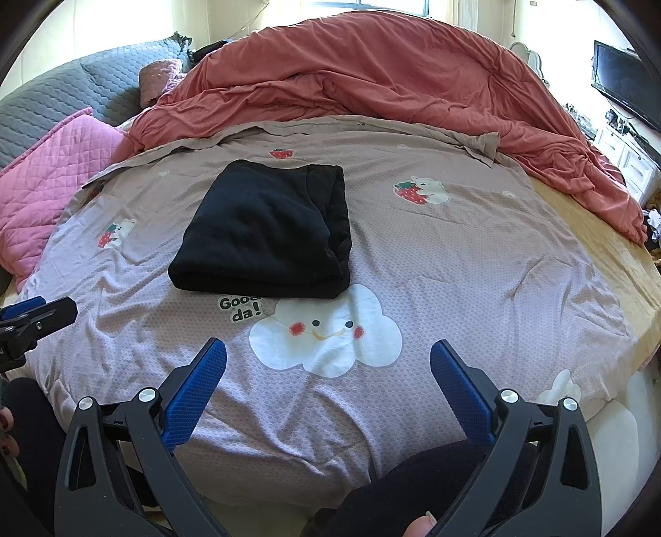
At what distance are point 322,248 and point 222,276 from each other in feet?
0.36

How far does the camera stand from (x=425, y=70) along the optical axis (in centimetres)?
54.4

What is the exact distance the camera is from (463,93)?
568 mm

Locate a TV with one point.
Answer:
[628,91]

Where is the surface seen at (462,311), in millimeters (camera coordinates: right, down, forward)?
(144, 43, 244)

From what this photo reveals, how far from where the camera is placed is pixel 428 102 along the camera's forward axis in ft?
1.78

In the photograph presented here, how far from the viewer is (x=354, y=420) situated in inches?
7.18

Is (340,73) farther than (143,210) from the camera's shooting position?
Yes

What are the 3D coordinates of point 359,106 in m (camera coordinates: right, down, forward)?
(0.087, -0.460, 0.595)

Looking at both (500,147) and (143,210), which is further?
(500,147)

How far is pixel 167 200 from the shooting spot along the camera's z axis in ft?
1.37

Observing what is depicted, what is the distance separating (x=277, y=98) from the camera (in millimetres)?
586

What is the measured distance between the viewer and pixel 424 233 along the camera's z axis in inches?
12.95

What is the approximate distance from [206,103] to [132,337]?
2.207 ft

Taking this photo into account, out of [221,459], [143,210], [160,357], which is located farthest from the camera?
[143,210]

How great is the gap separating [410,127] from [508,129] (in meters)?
0.31

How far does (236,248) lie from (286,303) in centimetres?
7.9

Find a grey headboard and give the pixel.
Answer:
[62, 95]

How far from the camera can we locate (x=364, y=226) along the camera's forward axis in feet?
1.12

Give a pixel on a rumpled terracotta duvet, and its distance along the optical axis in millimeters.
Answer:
(393, 78), 570 millimeters
